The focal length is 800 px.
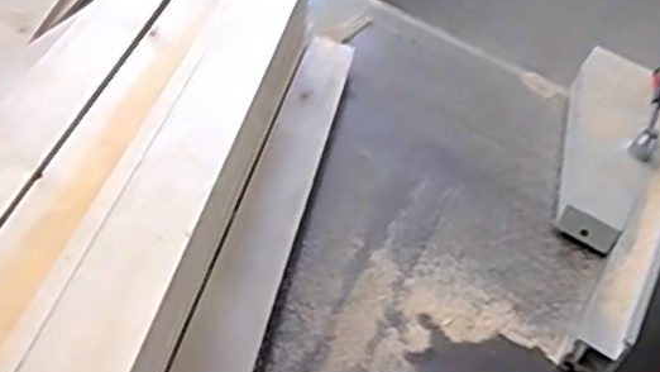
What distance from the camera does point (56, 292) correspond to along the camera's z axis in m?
0.57

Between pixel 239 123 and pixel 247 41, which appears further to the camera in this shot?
pixel 247 41

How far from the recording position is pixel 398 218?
3.072 ft

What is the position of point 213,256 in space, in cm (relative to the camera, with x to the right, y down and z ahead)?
(-11.4, 6.8, 77.6)

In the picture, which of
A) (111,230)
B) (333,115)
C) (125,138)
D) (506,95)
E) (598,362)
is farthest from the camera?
(506,95)

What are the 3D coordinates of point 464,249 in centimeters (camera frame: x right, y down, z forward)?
(15.4, 7.3, 92.3)

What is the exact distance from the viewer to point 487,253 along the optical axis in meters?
0.93

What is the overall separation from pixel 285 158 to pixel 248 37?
0.463 feet

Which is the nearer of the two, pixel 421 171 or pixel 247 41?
pixel 247 41

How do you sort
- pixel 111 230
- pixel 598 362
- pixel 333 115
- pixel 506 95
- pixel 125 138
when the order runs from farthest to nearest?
pixel 506 95 > pixel 333 115 > pixel 598 362 > pixel 125 138 > pixel 111 230

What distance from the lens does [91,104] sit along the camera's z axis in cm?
71.4

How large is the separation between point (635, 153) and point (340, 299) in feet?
1.56

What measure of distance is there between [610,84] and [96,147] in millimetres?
773

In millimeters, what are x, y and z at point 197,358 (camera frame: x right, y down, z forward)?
(-115, 150, 699)

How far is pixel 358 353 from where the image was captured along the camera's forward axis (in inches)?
30.95

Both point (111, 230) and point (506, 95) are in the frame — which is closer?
point (111, 230)

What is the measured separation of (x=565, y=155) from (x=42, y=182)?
68.9cm

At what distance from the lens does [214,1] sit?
893mm

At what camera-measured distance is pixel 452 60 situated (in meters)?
1.18

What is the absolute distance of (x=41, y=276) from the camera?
57.6 centimetres

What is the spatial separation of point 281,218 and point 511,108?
457 millimetres

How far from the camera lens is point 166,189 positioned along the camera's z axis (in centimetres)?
67.0

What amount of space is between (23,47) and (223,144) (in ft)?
1.07
